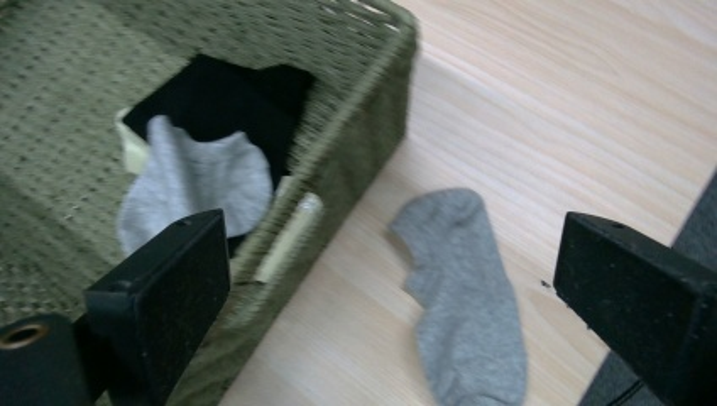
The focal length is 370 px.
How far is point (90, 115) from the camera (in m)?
0.31
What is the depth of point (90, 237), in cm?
28.6
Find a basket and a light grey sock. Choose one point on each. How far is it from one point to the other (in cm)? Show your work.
Basket: pixel (90, 53), depth ≈ 32.1 cm
Light grey sock: pixel (470, 351), depth ≈ 24.4 cm
Difference in the image plane ≈ 38.6 cm
Depth difference = 32.1 − 24.4 = 7.7 cm
Total distance = √(difference in the image plane² + depth difference²) = √(38.6² + 7.7²) = 39.4 cm
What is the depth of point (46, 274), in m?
0.28
